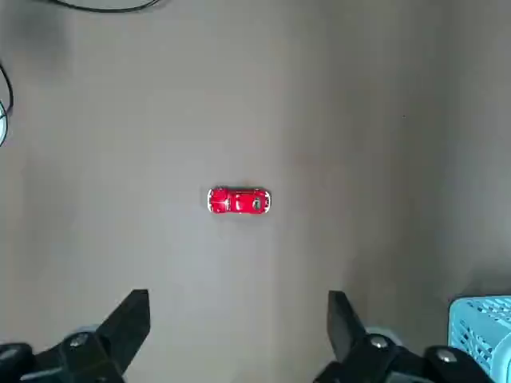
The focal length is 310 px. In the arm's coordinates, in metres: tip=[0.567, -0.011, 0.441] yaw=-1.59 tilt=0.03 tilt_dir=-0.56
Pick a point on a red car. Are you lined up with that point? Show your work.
Red car: at (224, 199)
Going straight down, the gripper lands at: (252, 200)
Error right in the picture: about -0.052 m
Error up in the picture: about 0.002 m
Picture right, in the arm's axes = (cos(yaw), sin(yaw)) = (cos(-1.59), sin(-1.59)) = (-0.019, -1.000)
Picture up, in the arm's axes = (-sin(yaw), cos(yaw)) = (1.000, -0.019)
Move = error right * picture right + error up * picture up = -0.052 * (-0.019, -1.000) + 0.002 * (1.000, -0.019) = (0.003, 0.052) m
Goal = tip + move = (0.567, -0.011) + (0.003, 0.052) = (0.570, 0.041) m
Length of the move = sqrt(0.003^2 + 0.052^2) = 0.052 m
Lined up (within 0.02 m)? 0.052 >= 0.02, so no
